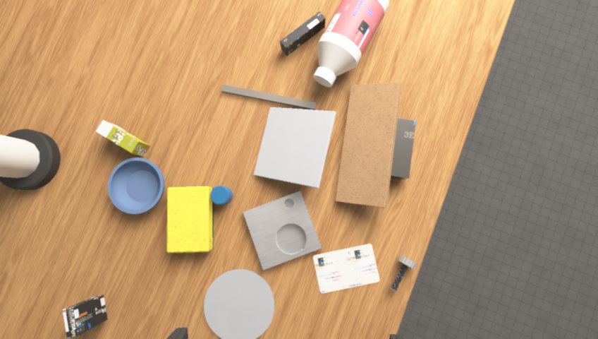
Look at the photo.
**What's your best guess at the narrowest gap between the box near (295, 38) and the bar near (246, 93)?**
about 6.4 centimeters

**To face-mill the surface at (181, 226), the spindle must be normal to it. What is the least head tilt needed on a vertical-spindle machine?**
about 0 degrees

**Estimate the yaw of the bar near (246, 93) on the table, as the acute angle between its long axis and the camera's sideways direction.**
about 12 degrees

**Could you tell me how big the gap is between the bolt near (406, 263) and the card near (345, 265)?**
about 1.7 centimeters

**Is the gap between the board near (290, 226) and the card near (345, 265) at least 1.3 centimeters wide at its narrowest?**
nope

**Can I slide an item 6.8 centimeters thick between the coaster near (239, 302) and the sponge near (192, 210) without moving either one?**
nope

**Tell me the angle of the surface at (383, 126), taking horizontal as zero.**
about 31 degrees

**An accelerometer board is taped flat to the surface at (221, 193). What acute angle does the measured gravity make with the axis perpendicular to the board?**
about 0 degrees

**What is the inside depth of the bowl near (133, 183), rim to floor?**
about 1.9 centimeters

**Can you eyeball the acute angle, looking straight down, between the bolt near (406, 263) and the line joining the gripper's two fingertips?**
about 62 degrees

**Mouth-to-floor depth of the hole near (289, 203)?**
about 0.8 centimeters

